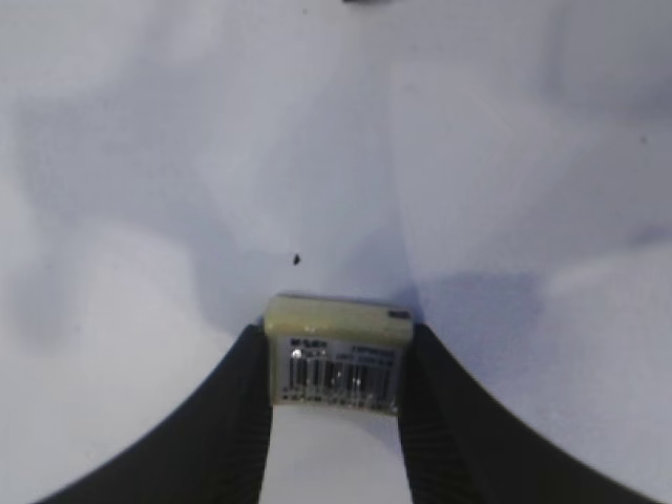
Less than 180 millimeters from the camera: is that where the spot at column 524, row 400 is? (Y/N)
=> Y
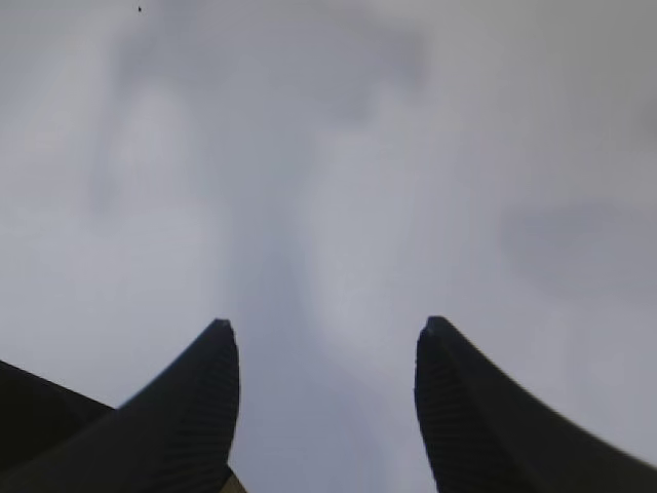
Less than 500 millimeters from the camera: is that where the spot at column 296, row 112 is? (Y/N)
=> Y
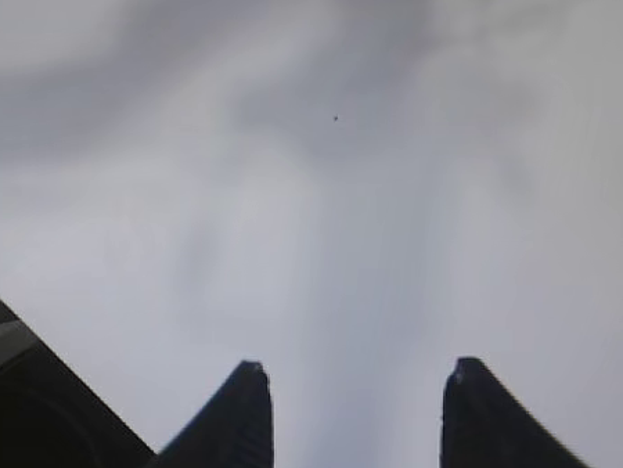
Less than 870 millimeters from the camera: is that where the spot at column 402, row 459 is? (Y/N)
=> Y
